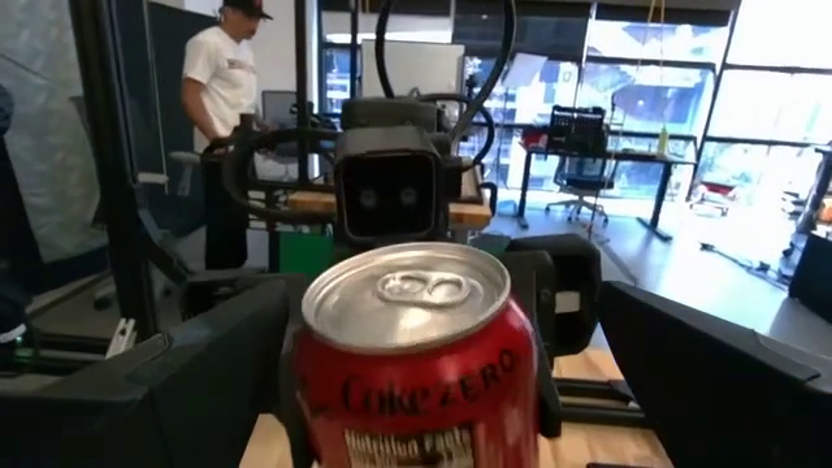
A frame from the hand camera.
Relative to the claw's center line in the wrist camera, how far up or down is the brushed silver lid at [404, 293]? Reply in plain English.
Answer:
Looking through the wrist camera, the vertical separation between the gripper's forward line and the brushed silver lid at [404, 293] is 1 mm up.
Must the jaws be moved left so they line up with the brushed silver lid at [404, 293]? True or false?
Answer:
true
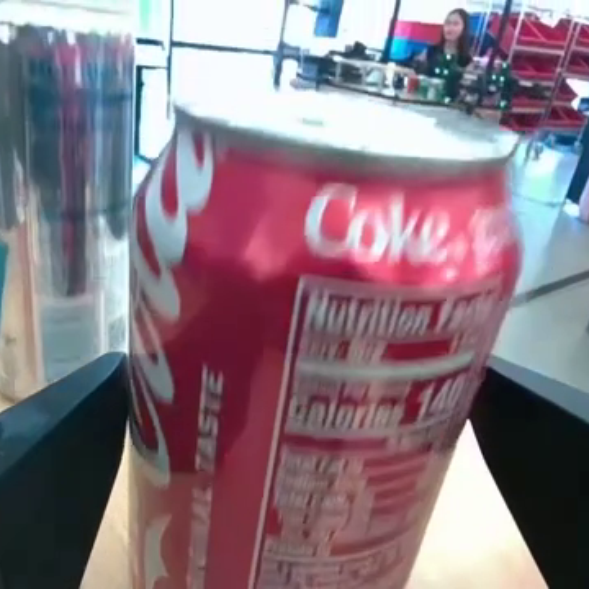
Relative to the claw's center line in the wrist camera, how far up or down is the Coke can at [321, 328]? Reply in plain English.
Answer:
Looking through the wrist camera, the vertical separation between the gripper's forward line and the Coke can at [321, 328] is 29 mm up.
